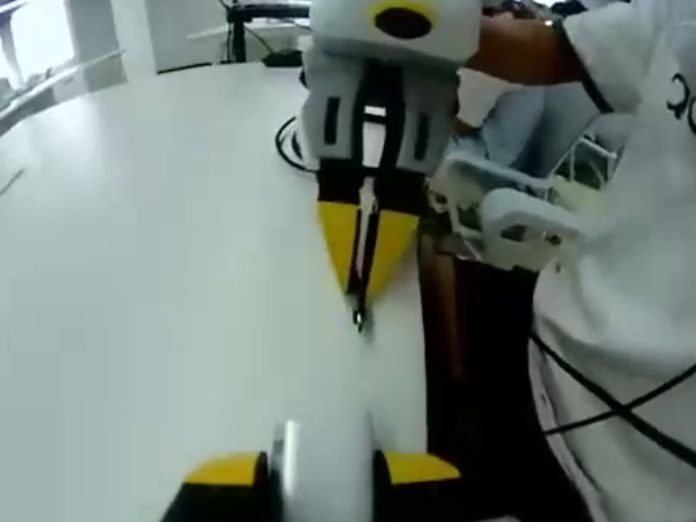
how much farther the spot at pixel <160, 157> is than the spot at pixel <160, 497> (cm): 20
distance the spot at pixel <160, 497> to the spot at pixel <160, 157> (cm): 32
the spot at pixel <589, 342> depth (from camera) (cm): 22
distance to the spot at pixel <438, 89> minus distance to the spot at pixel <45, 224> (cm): -7
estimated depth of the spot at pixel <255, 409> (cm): 14
